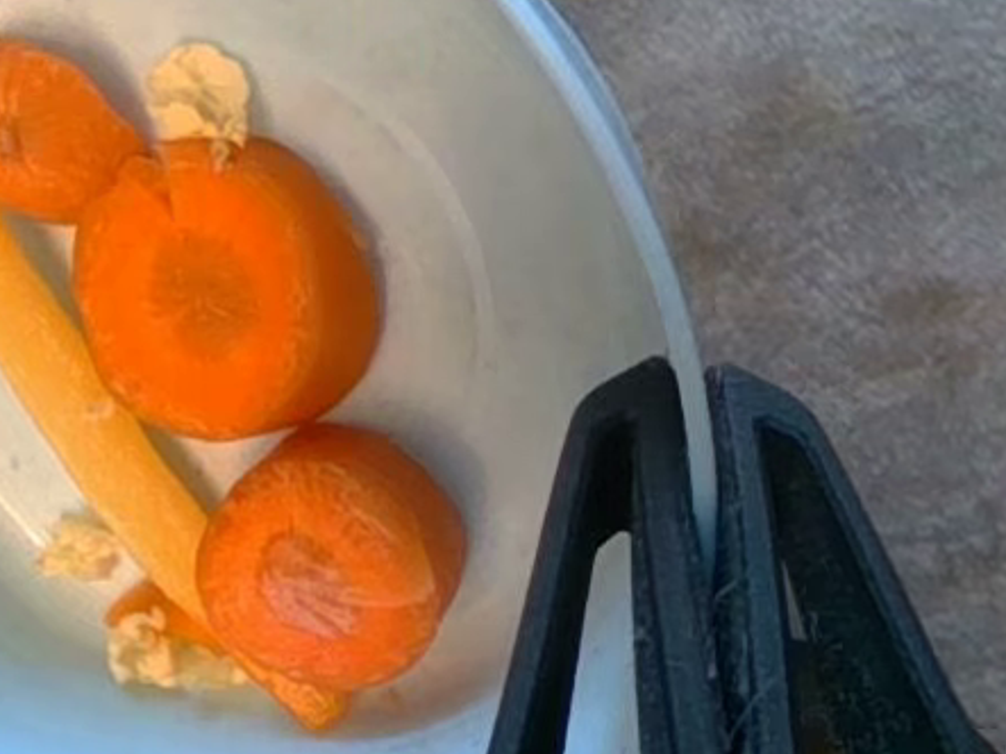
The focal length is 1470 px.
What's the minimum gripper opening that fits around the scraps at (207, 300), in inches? Approximately 1.2 inches
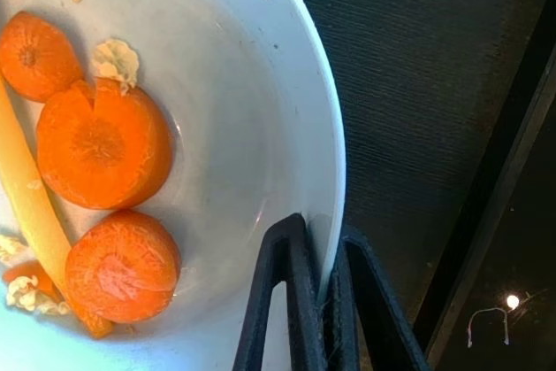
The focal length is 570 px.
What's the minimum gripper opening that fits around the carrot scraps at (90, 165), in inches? Approximately 1.3 inches
